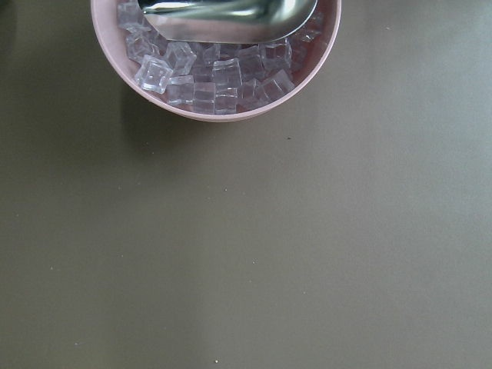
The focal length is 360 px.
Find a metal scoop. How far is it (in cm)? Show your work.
Pixel: (198, 21)
Endpoints: (149, 21), (305, 21)
Apparent size = 305 - 149 = 156 px
Real size ≈ 12.9 cm
Distance from the camera = focal length × real size / apparent size = 360 × 12.9 / 156 = 29.8 cm
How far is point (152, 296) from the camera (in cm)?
35.1
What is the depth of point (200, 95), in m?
0.321
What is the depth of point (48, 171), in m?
0.358
